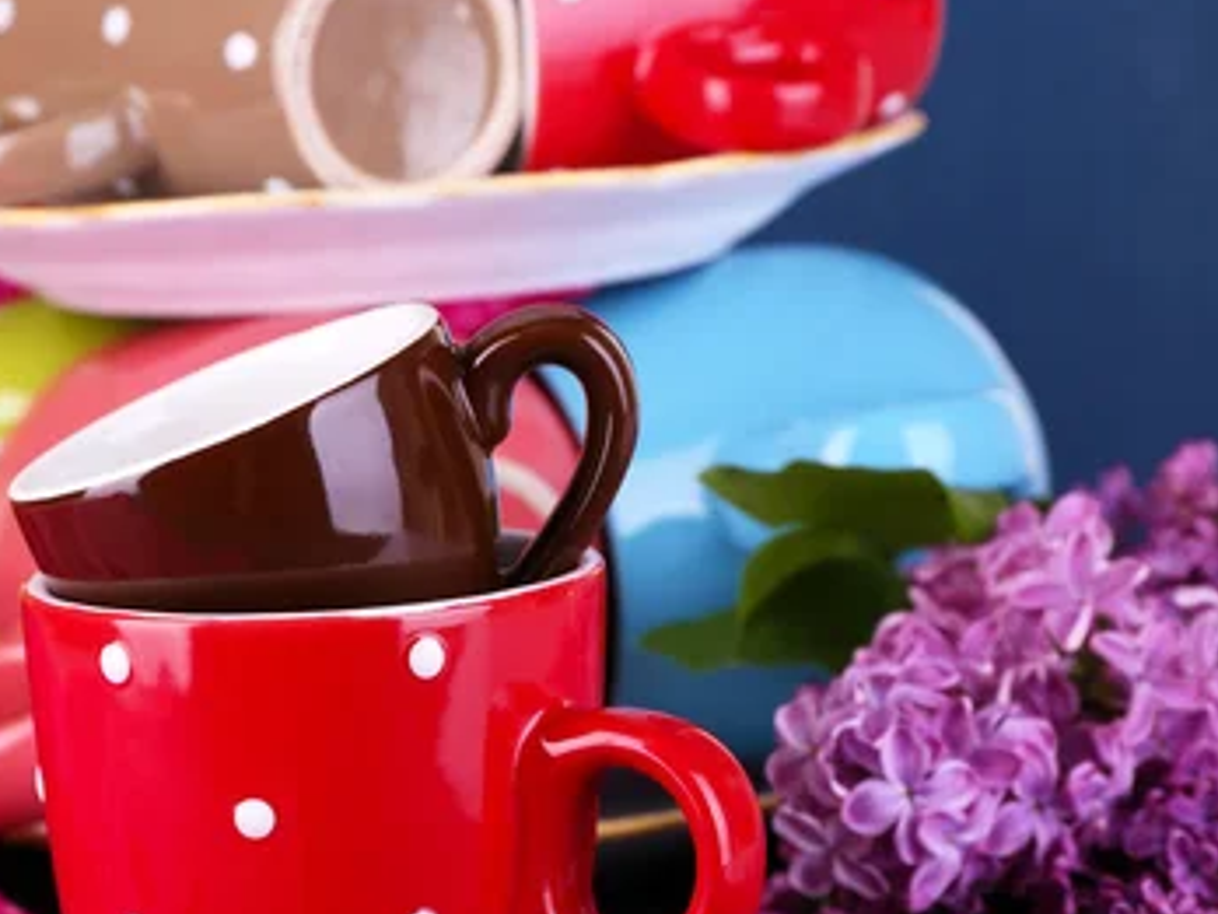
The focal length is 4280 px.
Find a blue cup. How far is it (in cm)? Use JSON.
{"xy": [775, 411], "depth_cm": 81.0}
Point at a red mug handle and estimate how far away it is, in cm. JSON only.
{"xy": [568, 856], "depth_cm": 64.7}
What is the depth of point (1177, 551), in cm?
74.1
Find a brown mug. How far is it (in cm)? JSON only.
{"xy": [327, 467], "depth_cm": 61.9}
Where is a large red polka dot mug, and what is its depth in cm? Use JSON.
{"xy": [355, 901], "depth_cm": 63.0}
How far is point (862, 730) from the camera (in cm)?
68.2
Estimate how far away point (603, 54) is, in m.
0.792
